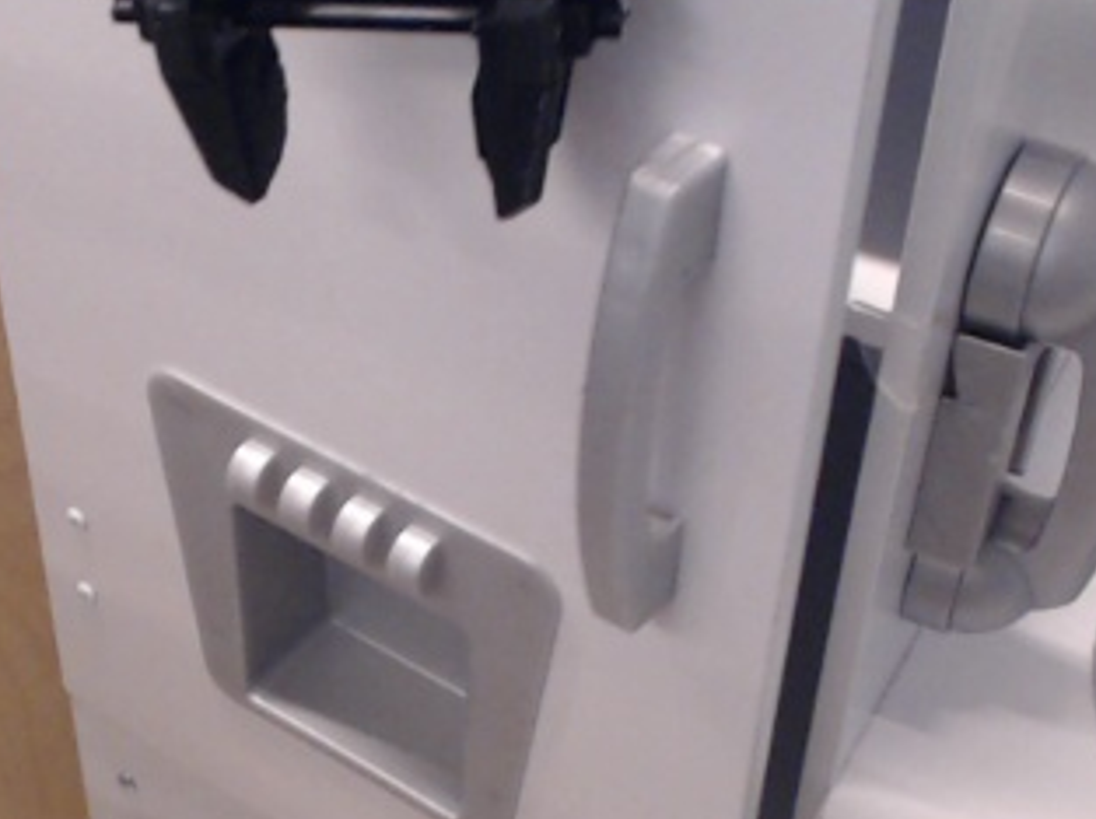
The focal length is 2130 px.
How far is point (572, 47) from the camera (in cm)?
41.8
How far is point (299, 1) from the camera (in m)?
0.407
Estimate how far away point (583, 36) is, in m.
0.398
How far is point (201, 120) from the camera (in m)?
0.425
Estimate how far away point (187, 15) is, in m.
0.404
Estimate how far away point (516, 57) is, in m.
0.393
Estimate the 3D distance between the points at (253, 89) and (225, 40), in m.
0.020
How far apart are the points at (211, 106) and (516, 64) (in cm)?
6.4
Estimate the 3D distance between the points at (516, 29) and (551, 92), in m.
0.016
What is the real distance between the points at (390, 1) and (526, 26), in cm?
3.0
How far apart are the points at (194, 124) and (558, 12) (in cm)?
7.9
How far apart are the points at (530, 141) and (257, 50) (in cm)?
6.3
